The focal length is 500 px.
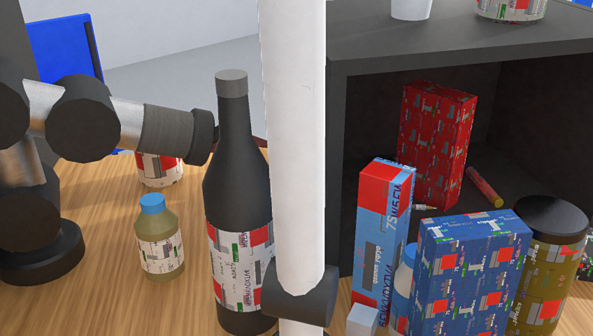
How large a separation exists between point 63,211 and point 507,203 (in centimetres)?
69.7

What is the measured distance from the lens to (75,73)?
6.720 ft

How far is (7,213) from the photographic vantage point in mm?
596

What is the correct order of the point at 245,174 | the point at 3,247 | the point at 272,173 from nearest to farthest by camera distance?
the point at 272,173 → the point at 245,174 → the point at 3,247

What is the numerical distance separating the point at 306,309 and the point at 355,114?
47.2 centimetres

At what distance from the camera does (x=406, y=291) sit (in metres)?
0.526

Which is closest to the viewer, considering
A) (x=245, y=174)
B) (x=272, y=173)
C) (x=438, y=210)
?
(x=272, y=173)

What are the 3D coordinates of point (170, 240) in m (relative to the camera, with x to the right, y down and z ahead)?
(-0.158, 0.091, 0.630)

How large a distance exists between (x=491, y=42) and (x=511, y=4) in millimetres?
88

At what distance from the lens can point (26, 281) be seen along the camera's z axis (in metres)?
0.639

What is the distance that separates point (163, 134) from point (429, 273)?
38.2cm

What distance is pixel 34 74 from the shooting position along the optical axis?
0.856m

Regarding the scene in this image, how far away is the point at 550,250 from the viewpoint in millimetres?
504

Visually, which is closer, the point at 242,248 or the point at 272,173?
the point at 272,173

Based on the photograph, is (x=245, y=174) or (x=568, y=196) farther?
(x=568, y=196)

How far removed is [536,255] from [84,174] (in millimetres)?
735

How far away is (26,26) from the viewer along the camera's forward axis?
186.3 centimetres

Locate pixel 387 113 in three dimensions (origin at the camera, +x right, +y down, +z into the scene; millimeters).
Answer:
(158, -94, 871)

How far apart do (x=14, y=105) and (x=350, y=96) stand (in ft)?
1.627

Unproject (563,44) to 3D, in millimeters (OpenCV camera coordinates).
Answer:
(303, -140, 567)

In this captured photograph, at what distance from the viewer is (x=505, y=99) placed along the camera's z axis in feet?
2.895

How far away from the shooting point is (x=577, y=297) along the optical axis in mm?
625

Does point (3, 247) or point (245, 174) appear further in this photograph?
point (3, 247)
